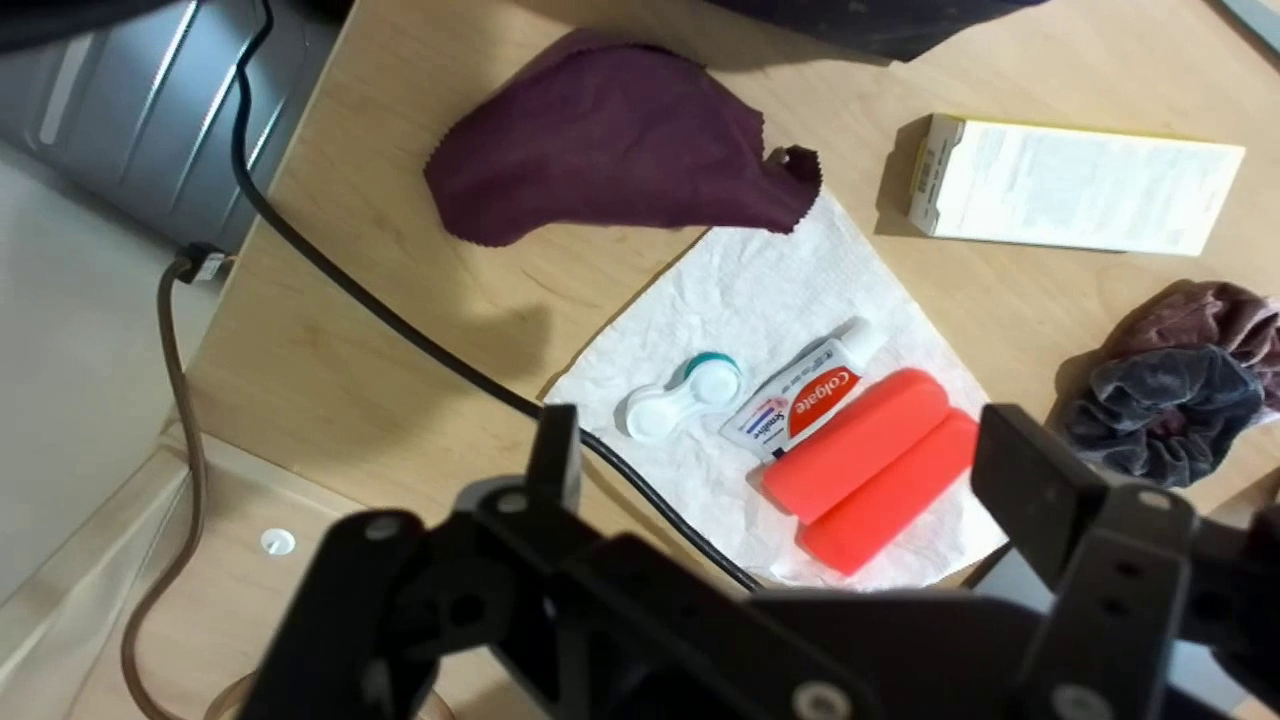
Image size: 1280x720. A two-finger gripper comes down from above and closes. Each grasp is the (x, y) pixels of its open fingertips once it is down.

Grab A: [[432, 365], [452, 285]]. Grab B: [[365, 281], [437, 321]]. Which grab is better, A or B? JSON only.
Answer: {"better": "A", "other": "too_narrow"}

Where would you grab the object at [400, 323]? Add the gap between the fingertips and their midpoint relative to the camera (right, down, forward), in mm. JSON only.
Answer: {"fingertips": [[382, 330], [422, 271]], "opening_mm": 37, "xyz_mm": [-114, -28, 345]}

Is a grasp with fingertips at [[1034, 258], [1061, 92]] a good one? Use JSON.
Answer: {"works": true}

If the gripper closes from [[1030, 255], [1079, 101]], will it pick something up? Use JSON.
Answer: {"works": true}

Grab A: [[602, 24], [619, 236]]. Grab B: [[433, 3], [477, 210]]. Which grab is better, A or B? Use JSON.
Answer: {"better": "A", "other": "finger_hits_object"}

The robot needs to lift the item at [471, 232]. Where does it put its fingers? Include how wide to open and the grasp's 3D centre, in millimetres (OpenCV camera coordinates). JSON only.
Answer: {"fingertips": [[617, 231], [619, 29]], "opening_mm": 85, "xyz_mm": [-12, -99, 321]}

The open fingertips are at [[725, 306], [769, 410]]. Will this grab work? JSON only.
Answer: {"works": false, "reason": "slips"}

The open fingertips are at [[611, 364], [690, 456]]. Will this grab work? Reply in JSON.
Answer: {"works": true}

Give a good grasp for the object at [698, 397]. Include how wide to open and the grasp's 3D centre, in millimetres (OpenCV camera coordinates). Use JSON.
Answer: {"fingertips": [[658, 362], [705, 427]], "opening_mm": 48, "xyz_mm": [20, 18, 391]}

